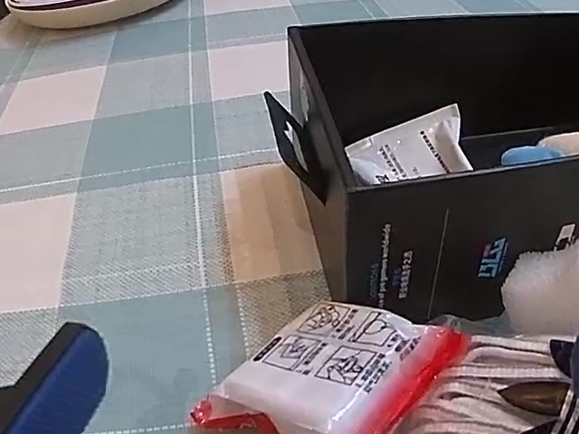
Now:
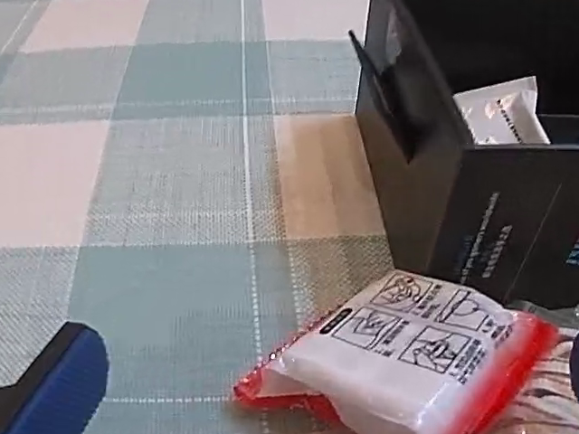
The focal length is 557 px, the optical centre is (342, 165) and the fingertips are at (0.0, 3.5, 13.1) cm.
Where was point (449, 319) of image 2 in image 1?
[360, 338]
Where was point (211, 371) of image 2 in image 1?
[175, 403]
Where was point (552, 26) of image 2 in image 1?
[466, 54]
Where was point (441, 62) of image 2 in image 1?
[336, 113]
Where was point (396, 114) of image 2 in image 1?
[310, 163]
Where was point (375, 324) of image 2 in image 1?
[299, 348]
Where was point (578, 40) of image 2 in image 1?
[496, 62]
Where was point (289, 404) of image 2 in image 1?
[238, 424]
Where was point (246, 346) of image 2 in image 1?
[204, 379]
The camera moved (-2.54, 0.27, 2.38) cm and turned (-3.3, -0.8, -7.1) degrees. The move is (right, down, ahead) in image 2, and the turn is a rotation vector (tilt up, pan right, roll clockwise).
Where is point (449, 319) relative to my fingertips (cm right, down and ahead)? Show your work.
Same point in image 1: (360, 338)
Lens distortion: small
Corrected for the turn = (360, 338) rotated by (3.3, 0.8, 7.1) degrees = (348, 305)
Parallax in x = 348 − 449 = -101 px
Pixels from centre = 348 − 342 = 6 px
Depth = (focal length × move right − pixels from centre × move ahead) / parallax = (557 × (-2.54) − 6 × 2.38) / (-101) = (-1414.78 − 14.28) / (-101) = -1429.06 / (-101) = 14.1 cm
Right of the camera ≈ 2.8 cm
Down from the camera ≈ 4.1 cm
Offset = (right, down, depth) − fingertips = (2.8, 4.1, 14.1) − (0.0, 3.5, 13.1) = (2.8, 0.6, 1.0) cm
Would closing now pinch that exact spot? maybe
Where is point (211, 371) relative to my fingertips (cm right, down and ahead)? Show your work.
Same point in image 1: (175, 403)
Lens distortion: too large to triangulate
Depth by eye ≈ 15.5 cm
Right of the camera ≈ -3.9 cm
Down from the camera ≈ 6.1 cm
Offset = (right, down, depth) − fingertips = (-3.9, 6.1, 15.5) − (0.0, 3.5, 13.1) = (-3.9, 2.6, 2.4) cm
Would closing now pinch that exact spot? no
